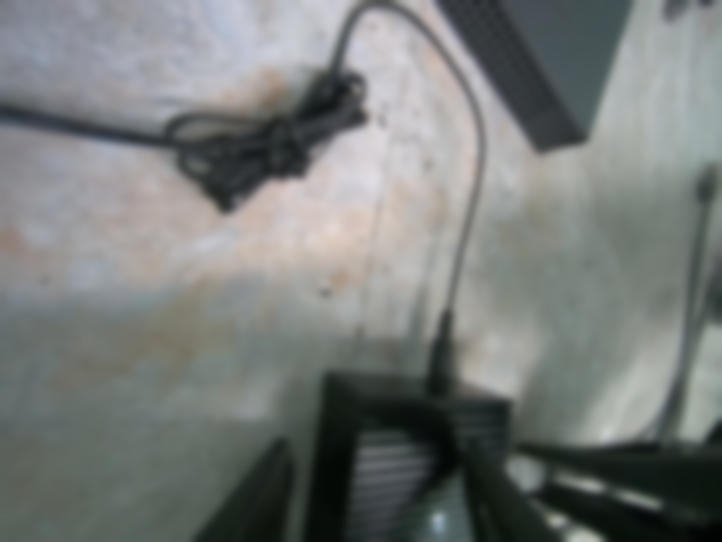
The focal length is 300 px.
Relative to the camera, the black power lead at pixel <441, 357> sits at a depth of 4 in.
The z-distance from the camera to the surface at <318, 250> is 4 in.
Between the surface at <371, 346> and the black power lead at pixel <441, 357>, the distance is 1 in.
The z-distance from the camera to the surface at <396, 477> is 3 in.
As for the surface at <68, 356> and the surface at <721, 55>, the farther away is the surface at <721, 55>.
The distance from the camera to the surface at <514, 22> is 5 in.
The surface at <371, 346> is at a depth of 4 in.
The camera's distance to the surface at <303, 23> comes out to 4 in.
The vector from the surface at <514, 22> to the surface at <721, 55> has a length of 18 in.
